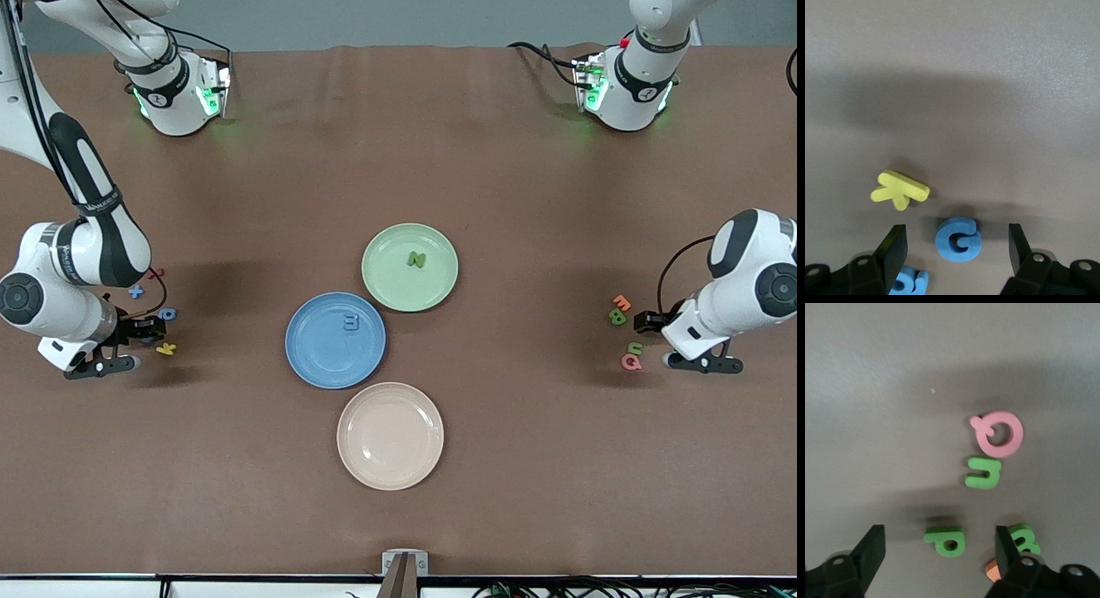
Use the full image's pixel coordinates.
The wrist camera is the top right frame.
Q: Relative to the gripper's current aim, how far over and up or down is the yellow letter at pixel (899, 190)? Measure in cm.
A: 3.7 cm to the left, 3.4 cm up
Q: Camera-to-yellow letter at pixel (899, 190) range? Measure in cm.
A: 15.3 cm
